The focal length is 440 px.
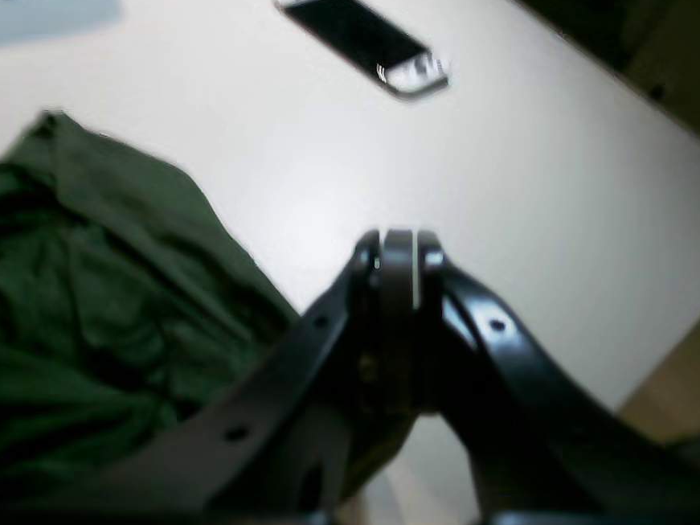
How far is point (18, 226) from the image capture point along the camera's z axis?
0.327 m

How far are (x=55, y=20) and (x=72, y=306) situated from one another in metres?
0.356

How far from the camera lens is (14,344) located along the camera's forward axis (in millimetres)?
281

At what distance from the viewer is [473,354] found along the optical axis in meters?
0.075

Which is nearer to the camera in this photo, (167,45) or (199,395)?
(199,395)

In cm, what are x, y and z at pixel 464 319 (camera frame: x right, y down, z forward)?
(2.2, 1.1, 8.2)

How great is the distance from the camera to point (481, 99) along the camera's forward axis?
0.506 metres

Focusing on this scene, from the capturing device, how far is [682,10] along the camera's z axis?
4.019 ft

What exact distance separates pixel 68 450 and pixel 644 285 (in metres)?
0.451

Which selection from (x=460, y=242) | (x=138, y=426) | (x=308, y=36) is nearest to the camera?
(x=138, y=426)

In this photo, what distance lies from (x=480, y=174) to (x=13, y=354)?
1.262 feet

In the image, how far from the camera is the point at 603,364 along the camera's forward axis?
1.085 feet

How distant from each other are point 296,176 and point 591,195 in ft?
0.991

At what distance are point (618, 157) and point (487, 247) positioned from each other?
239mm

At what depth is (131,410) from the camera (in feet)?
0.884

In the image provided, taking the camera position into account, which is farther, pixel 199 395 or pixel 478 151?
pixel 478 151

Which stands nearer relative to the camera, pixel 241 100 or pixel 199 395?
pixel 199 395

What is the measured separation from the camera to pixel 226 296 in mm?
316

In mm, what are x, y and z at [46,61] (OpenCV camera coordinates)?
(-275, -184, 447)

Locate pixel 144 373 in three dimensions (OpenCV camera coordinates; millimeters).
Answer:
(-122, 67, 283)

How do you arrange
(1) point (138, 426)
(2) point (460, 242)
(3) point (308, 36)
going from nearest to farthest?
(1) point (138, 426) → (2) point (460, 242) → (3) point (308, 36)

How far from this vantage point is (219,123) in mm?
439

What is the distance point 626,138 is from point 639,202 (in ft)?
0.366
